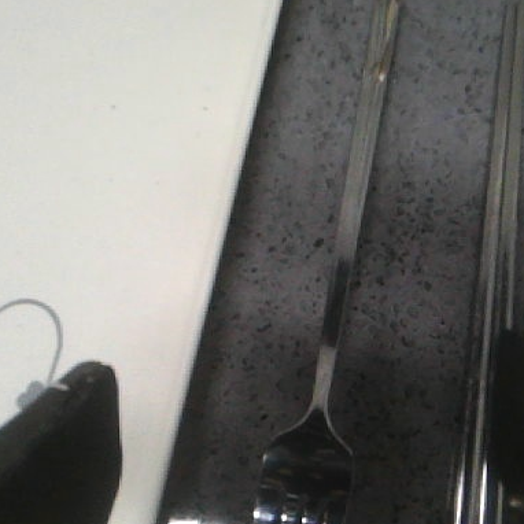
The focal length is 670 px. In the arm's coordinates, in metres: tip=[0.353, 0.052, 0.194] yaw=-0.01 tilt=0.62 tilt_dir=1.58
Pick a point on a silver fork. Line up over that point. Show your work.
Silver fork: pixel (299, 510)
Spot straight below the gripper: (317, 406)
Offset right in the picture ≈ -0.005 m
Offset up in the picture ≈ -0.026 m
Picture right, in the arm's axes = (cos(yaw), sin(yaw)) = (cos(-0.01), sin(-0.01)) = (1.000, -0.010)
Picture up, in the arm's axes = (-sin(yaw), cos(yaw)) = (0.010, 1.000)
Move = offset right × picture right + offset up × picture up = -0.005 × (1.000, -0.010) + (-0.026) × (0.010, 1.000) = (-0.005, -0.026) m
Target = tip + move = (0.353, 0.052) + (-0.005, -0.026) = (0.348, 0.026) m
Length of the move = √((-0.005)² + (-0.026)²) = 0.026 m
Lined up before moving (within 0.02 m)? 0.026 ≥ 0.02, so no
